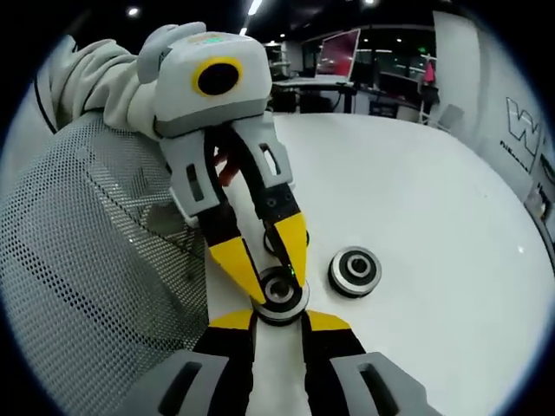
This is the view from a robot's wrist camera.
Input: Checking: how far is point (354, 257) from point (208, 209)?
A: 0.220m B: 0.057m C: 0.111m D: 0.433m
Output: C
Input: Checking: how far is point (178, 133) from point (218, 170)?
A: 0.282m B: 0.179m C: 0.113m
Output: B
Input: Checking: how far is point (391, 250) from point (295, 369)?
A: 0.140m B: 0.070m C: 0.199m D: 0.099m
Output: A
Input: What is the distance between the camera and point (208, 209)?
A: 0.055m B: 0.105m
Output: B
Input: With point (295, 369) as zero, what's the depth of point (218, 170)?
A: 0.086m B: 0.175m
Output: B
